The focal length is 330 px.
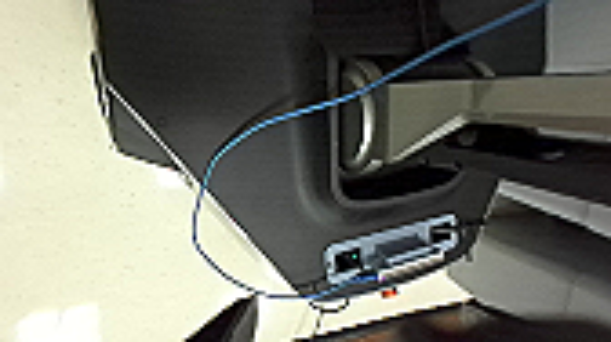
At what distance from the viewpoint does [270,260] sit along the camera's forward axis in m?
0.393

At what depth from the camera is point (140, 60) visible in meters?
0.332

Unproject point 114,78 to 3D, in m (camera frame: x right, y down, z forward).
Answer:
(-0.189, -0.092, 0.326)

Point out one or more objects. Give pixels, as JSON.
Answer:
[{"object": "blue cable", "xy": [260, 125]}]

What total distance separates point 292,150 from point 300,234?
103 mm

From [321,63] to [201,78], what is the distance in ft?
0.423

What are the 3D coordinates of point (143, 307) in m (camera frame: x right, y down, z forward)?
(-0.343, 0.289, 0.699)

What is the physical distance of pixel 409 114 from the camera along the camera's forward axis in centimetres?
29.5

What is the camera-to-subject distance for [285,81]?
1.228ft

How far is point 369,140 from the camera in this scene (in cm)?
33.3

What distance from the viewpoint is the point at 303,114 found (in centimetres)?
37.3

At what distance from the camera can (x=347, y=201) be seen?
390mm

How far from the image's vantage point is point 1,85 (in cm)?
53.5

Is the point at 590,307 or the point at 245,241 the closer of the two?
the point at 245,241

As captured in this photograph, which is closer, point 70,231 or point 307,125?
point 307,125

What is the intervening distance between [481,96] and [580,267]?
79.0 cm

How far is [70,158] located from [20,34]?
0.688 ft

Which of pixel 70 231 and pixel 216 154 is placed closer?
pixel 216 154
